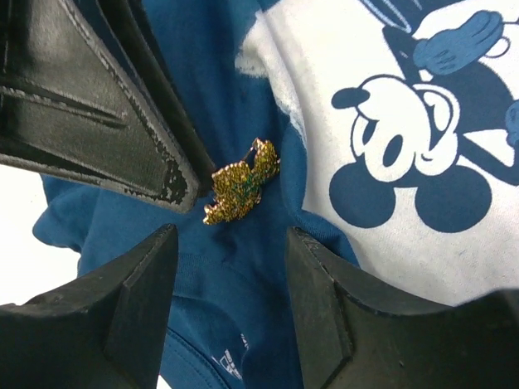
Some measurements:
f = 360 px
Query: Packing a shelf left to right in the order shown in the photo, does the cartoon mouse go in before or after the gold brooch?
Result: after
Query: A horizontal line sweeps up the photo from the bottom edge. Which of the cartoon mouse or the gold brooch does it touch first?
Result: the gold brooch
Query: To grab the cartoon mouse from the side while staying clear of the gold brooch, approach from its right or left side, camera's view?
Result: right
